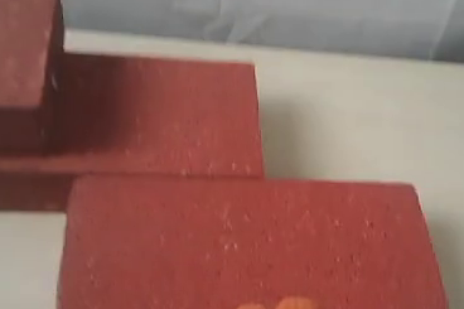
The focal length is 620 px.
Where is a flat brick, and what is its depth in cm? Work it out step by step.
Pixel: (243, 250)
Opposite edges: (62, 262), (440, 275)
Size in the image = sqrt((440 - 62)**2 + (275 - 262)**2) = 378 px
Actual size ~ 23.2 cm
Distance = focal length * actual size / size in the image = 620 * 23.2 / 378 = 38.1 cm
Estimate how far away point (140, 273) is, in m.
0.365
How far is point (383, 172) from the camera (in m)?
0.509
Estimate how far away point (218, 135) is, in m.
0.436
